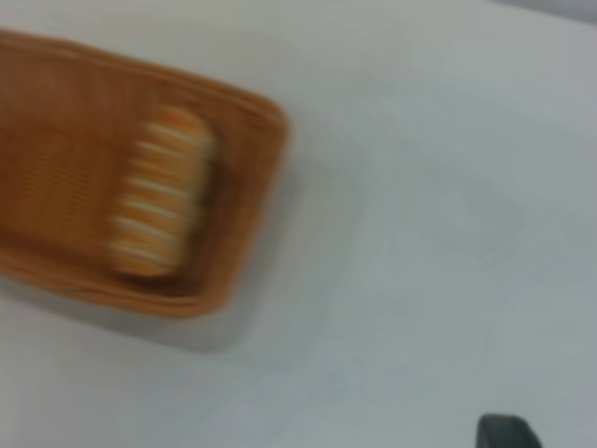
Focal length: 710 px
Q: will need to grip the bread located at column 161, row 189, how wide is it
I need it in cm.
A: approximately 7.1 cm
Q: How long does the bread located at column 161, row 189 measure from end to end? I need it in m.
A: approximately 0.143 m
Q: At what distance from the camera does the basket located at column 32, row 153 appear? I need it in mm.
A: approximately 665 mm
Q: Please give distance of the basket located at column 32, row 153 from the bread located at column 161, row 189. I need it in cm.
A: approximately 16.5 cm
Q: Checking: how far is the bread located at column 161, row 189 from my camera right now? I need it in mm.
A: approximately 582 mm
